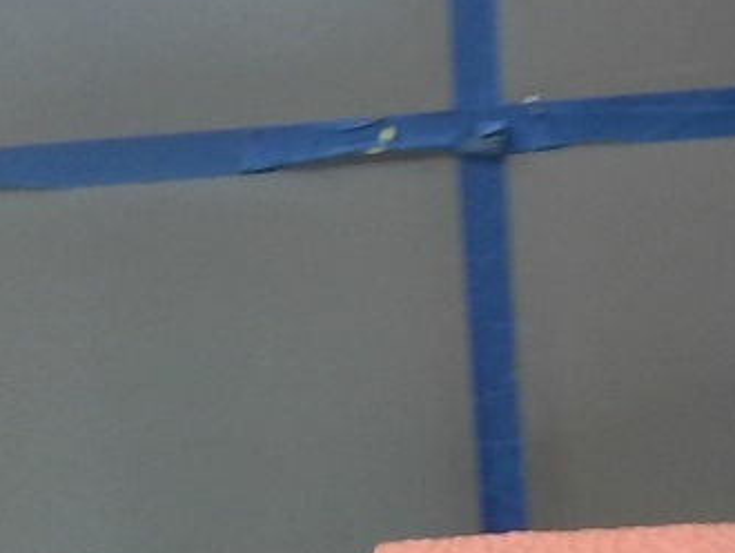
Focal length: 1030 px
The range from the camera to pixel (475, 429) is 21 cm.
Pixel (439, 284) lies at roughly 21 cm from the camera.
The photo places pixel (353, 224) at a depth of 22 cm.
From the lens, pixel (388, 286) is about 21 cm away.
Pixel (286, 516) has a depth from the camera of 22 cm.
